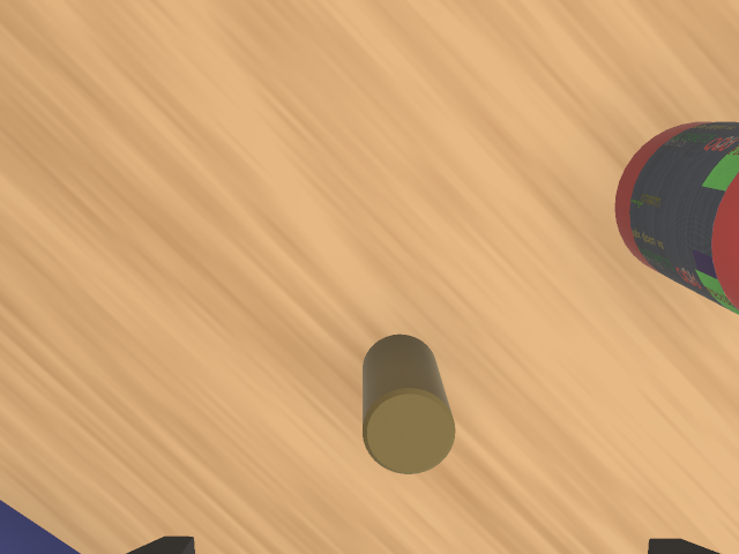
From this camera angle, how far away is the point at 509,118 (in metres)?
0.26

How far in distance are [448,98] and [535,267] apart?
0.07 metres

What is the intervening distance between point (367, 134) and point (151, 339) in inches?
4.45

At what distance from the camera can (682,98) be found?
257mm

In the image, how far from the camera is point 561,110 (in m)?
0.26

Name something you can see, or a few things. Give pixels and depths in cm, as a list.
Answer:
- cylinder (405, 406): 21.9 cm
- bottle (734, 218): 18.2 cm

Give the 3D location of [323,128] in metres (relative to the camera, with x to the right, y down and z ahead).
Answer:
(-0.016, -0.053, 0.258)

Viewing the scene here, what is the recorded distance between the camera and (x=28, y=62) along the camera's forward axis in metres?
0.25

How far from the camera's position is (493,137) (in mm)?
259

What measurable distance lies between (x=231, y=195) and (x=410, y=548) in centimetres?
15.8

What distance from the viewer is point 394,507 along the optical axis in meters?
0.29

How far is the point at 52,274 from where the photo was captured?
268 millimetres

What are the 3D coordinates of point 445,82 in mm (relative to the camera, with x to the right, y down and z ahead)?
(26, -68, 255)

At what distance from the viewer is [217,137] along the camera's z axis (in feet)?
0.85

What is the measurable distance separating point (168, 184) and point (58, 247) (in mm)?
49
